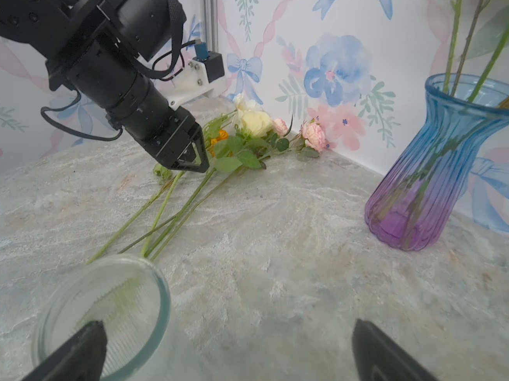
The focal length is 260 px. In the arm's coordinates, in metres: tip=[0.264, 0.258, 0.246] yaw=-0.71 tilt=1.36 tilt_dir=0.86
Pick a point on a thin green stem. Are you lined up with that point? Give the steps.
Thin green stem: at (175, 185)
Spot straight below the gripper: below the image
Error right in the image ≈ -0.093 m
Error up in the image ≈ 0.341 m
Image right, in the arm's axes = (cos(yaw), sin(yaw)) = (cos(-0.71), sin(-0.71)) = (0.758, -0.652)
Image up, in the arm's axes = (-sin(yaw), cos(yaw)) = (0.652, 0.758)
Move = error right * image right + error up * image up = -0.093 * (0.758, -0.652) + 0.341 * (0.652, 0.758) = (0.152, 0.319) m
New position = tip + move = (0.264, 0.258) + (0.152, 0.319) = (0.416, 0.577) m
Length of the move = sqrt(0.152^2 + 0.319^2) = 0.353 m
Lined up (within 0.02 m)? 0.353 >= 0.02, so no
